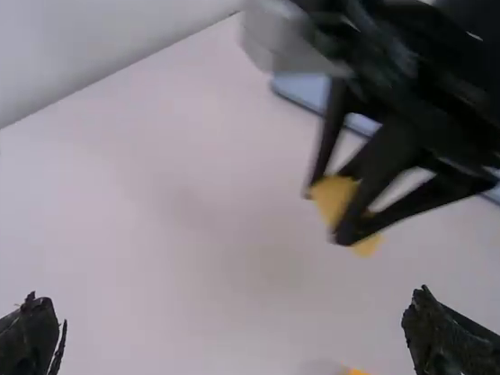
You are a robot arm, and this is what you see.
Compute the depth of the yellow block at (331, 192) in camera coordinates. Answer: The picture puts the yellow block at (331, 192) at a depth of 20.8cm.
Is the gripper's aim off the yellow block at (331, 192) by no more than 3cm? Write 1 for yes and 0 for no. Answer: 0
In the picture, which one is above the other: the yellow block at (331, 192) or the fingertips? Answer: In the picture, the yellow block at (331, 192) is above the fingertips.
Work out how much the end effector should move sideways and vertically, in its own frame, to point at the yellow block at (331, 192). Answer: To center the yellow block at (331, 192) on the tool axis, the gripper moves 6.3cm to the right and 2.1cm down.
